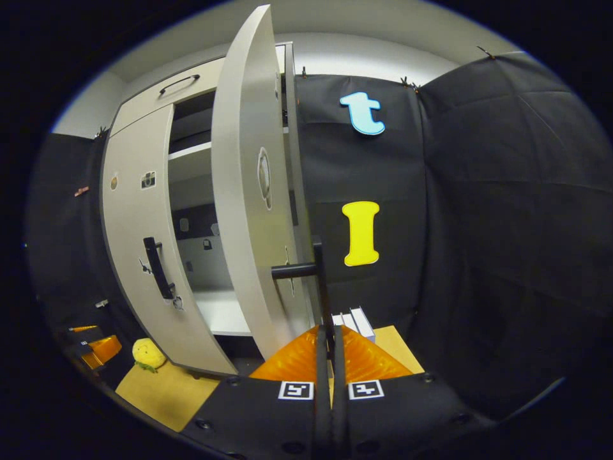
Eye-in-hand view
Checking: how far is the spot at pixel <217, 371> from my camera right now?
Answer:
42.7 cm
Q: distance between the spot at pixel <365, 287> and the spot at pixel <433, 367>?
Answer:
72.9 cm
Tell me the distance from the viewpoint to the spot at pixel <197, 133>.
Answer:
58.0 cm
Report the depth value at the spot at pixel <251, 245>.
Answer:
8.8 cm
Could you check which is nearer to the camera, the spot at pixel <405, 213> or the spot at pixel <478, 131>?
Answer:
the spot at pixel <478, 131>
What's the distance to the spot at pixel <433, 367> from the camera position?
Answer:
72.4 cm
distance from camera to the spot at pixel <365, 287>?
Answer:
88.9 cm
